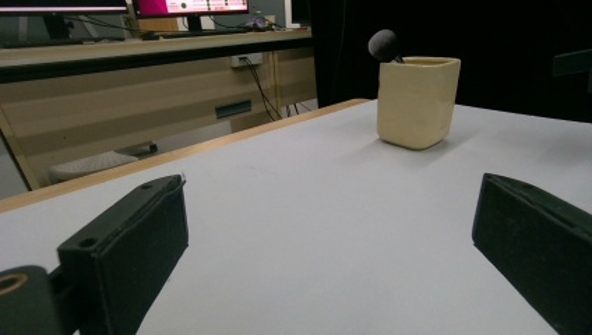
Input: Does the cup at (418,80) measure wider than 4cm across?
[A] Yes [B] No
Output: [A] Yes
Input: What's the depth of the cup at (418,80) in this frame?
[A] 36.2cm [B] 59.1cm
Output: [A] 36.2cm
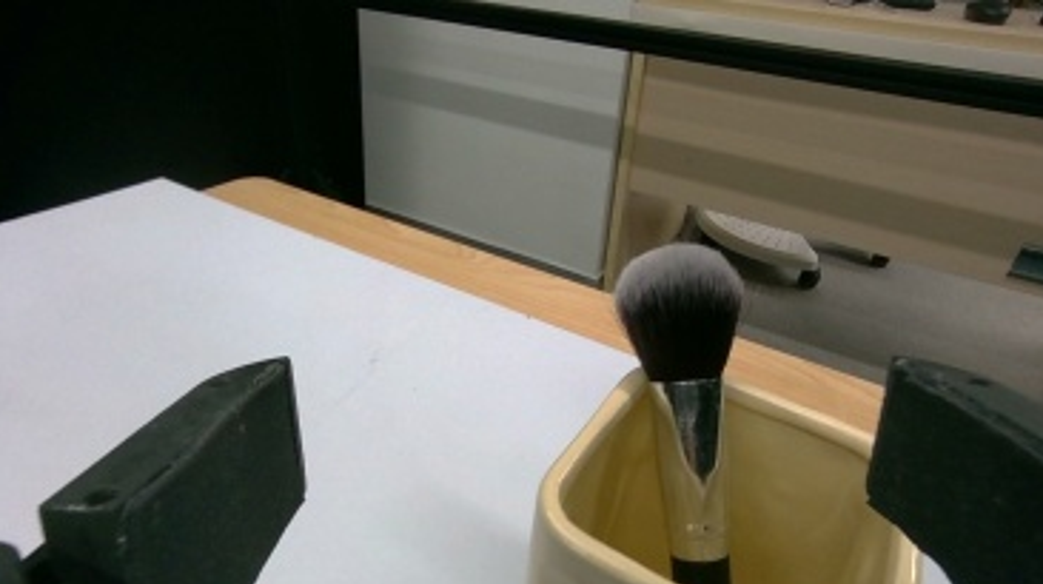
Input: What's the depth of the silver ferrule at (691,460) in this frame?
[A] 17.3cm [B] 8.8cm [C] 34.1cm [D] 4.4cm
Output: [A] 17.3cm
